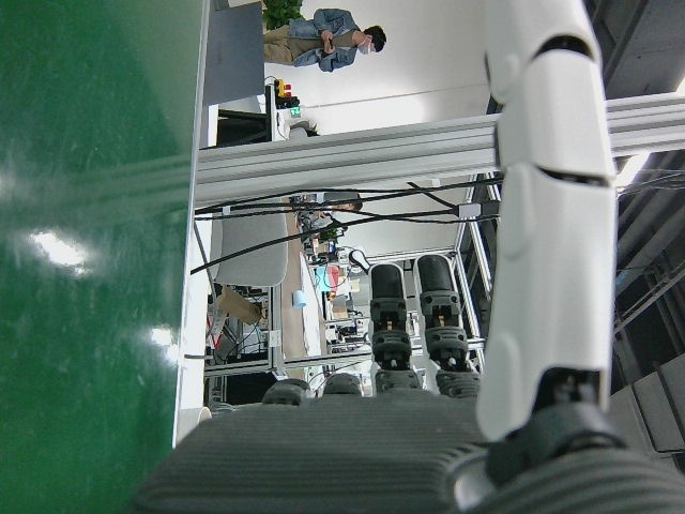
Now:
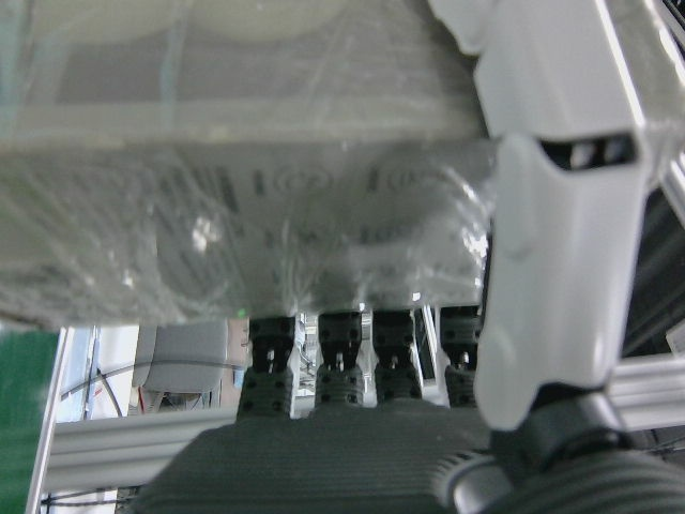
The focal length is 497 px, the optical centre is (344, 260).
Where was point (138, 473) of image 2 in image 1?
[261, 187]
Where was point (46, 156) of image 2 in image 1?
out of view
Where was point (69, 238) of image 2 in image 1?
out of view
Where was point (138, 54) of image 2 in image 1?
out of view
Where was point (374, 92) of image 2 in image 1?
out of view
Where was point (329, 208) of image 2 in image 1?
out of view
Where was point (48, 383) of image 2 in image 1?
[199, 53]
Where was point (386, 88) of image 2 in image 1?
out of view
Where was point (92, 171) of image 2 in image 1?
out of view
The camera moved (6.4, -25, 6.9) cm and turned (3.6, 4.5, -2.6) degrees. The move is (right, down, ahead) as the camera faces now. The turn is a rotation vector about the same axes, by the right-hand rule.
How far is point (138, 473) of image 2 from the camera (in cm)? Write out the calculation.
Match in image 1: (261, 187)
Lens distortion: small
Without the rotation = (261, 187) rotated by (-3.6, -4.5, 2.6) degrees = (224, 213)
Shift in y = 213 − 473 = -260 px
Pixels from centre = 213 − 260 = -47 px
Depth = (focal length × move down − pixels from centre × move ahead) / shift = (497 × (-25) − (-47) × 6.9) / (-260) = (-12425 − (-324.3)) / (-260) = -12100.7 / (-260) = 46.5 cm
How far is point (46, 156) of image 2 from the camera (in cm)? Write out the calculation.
Match in image 1: out of view, so can't triangulate
Depth by eye ≈ 7.1 cm
